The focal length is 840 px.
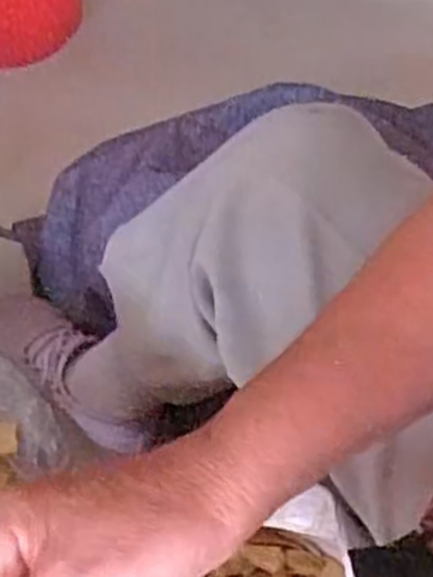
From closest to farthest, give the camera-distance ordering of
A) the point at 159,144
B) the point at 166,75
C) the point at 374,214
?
the point at 374,214 < the point at 159,144 < the point at 166,75

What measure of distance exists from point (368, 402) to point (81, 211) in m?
0.537

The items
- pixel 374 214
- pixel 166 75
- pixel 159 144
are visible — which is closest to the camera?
pixel 374 214

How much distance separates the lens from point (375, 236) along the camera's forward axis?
18.36 inches

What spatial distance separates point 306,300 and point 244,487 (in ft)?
0.653

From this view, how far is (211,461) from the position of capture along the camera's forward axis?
0.296 meters

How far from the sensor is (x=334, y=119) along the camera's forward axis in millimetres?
487

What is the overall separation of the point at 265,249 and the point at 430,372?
0.536 ft

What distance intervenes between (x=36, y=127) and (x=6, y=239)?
0.697ft

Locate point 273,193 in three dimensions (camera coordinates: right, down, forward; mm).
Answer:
(31, -52, 464)

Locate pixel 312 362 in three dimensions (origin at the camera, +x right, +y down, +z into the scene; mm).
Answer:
(36, 28, 316)

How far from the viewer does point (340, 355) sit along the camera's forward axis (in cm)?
31.2

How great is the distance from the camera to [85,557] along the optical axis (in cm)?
27.1

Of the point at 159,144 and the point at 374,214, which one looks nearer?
the point at 374,214

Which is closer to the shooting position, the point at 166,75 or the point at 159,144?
the point at 159,144

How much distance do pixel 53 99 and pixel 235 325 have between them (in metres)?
0.705

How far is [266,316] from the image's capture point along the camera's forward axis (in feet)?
1.614

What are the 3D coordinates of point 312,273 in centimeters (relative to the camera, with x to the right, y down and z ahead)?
(5.3, -0.8, 47.0)

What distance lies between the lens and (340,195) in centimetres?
46.8

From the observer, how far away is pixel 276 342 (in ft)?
1.647

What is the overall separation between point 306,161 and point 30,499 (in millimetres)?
255

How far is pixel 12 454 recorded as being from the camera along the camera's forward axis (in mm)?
752
